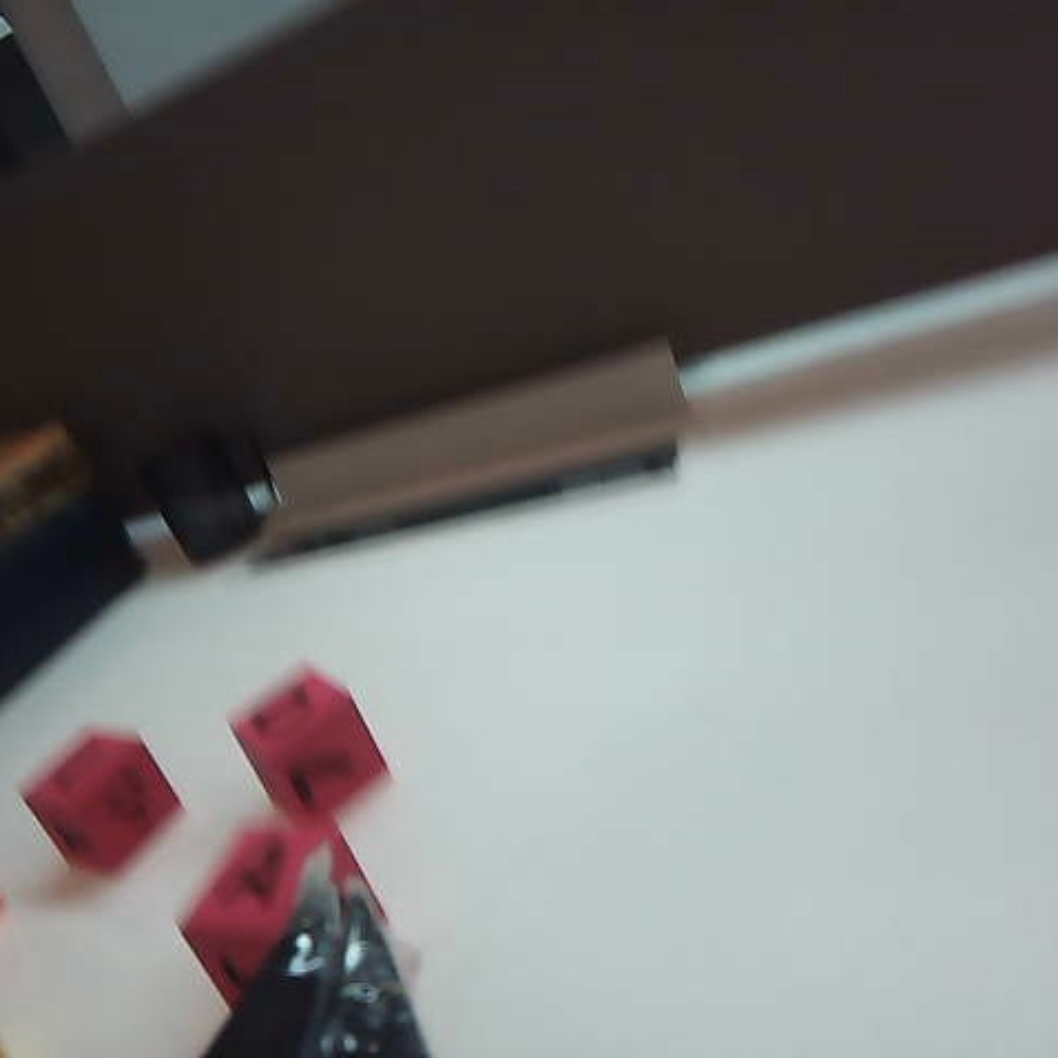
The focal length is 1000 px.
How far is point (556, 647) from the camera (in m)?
0.554
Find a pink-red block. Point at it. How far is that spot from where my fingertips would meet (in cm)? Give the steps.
Where the fingertips would meet: pixel (339, 915), depth ≈ 9.6 cm
Pink-red block: pixel (244, 899), depth ≈ 38.7 cm
Ahead = object depth − fingertip depth = 38.7 − 9.6 = 29.1 cm
Right of the fingertips ≈ -6.3 cm
Down from the fingertips ≈ 10.7 cm
Distance = √(ahead² + right² + down²) = √(29.1² + (-6.3)² + 10.7²) = 31.6 cm
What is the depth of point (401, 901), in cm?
42.8
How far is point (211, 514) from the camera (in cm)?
89.0
